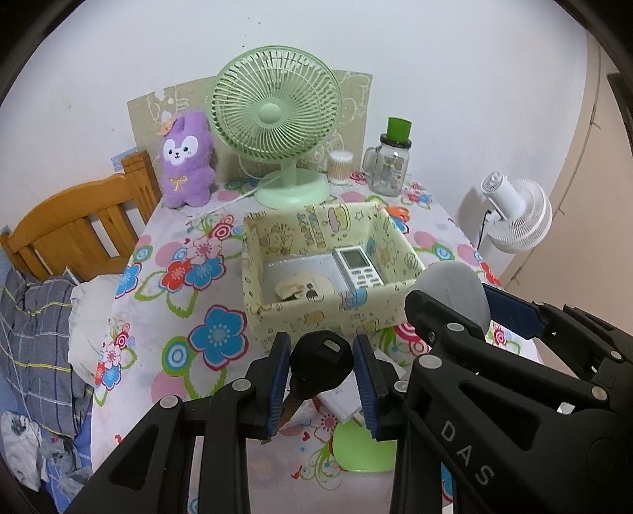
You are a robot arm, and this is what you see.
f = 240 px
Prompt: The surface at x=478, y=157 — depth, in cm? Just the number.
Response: 63.4

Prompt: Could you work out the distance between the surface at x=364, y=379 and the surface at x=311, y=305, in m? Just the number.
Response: 0.139

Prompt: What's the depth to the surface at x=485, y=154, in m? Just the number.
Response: 0.623

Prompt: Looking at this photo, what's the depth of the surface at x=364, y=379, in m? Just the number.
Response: 0.082

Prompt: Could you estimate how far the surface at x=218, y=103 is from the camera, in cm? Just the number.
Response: 28.5

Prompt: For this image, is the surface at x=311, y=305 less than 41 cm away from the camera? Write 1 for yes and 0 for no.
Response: 1

